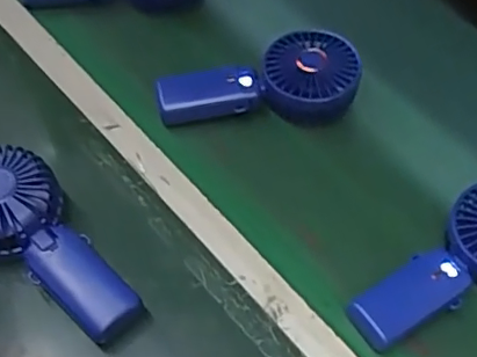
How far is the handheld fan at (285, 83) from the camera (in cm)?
58.4
